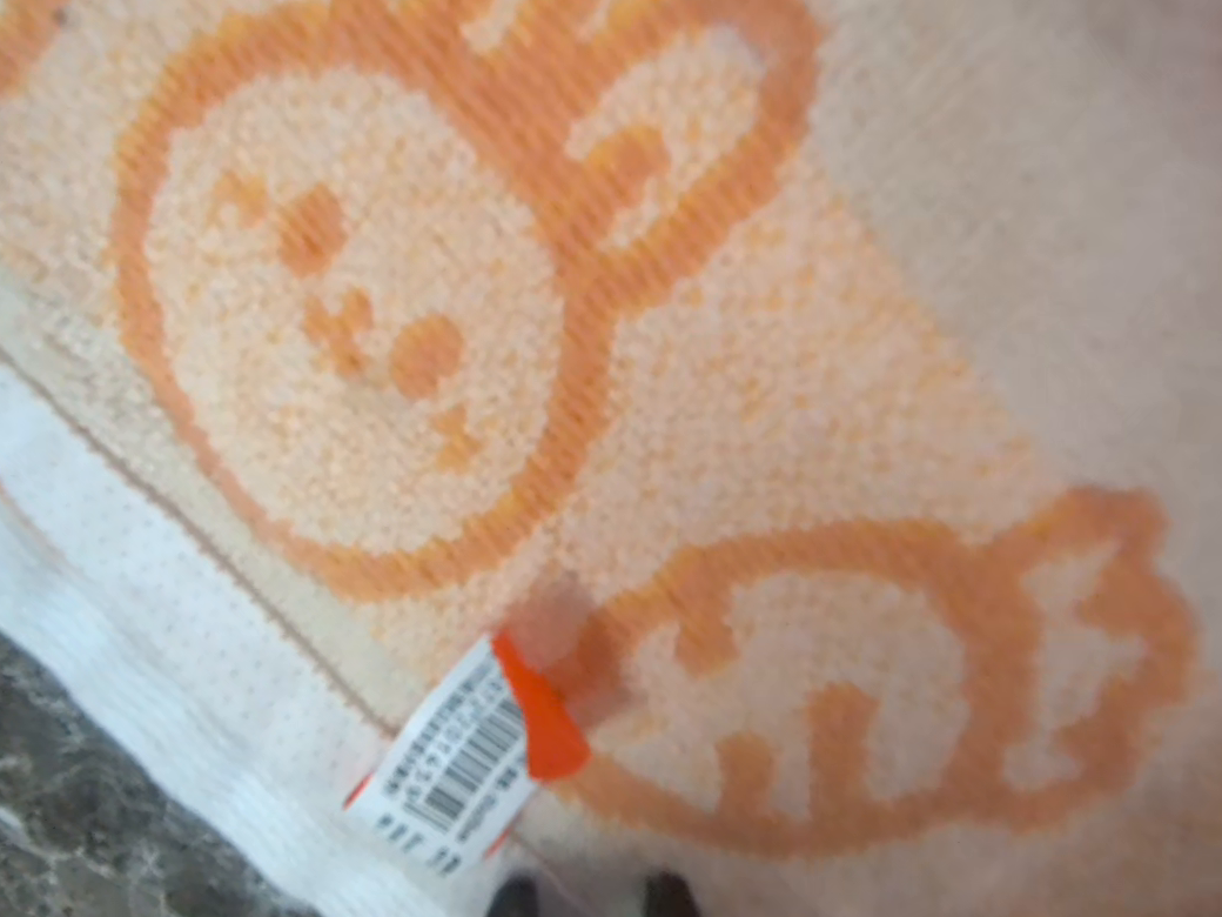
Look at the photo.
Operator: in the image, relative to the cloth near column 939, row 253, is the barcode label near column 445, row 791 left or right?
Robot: left
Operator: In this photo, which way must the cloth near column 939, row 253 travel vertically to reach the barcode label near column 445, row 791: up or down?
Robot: down
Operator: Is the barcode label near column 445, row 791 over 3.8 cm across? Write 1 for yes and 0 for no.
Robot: 0
